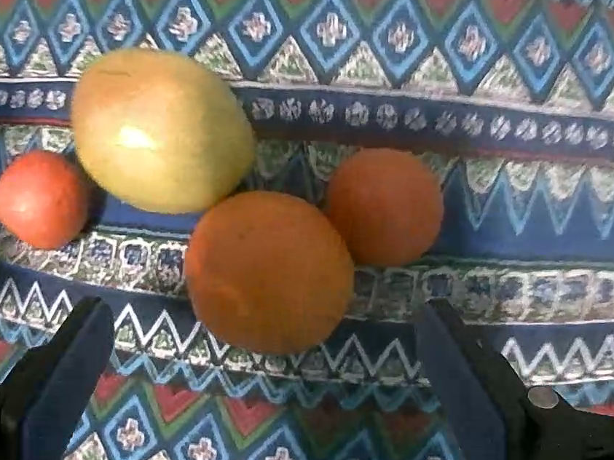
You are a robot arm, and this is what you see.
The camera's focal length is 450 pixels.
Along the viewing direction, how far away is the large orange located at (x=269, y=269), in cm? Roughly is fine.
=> 15 cm
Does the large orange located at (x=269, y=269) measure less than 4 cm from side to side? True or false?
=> False
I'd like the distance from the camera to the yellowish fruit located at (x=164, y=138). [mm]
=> 154 mm
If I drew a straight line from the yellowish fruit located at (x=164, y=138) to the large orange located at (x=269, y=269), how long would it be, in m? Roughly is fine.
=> 0.06 m
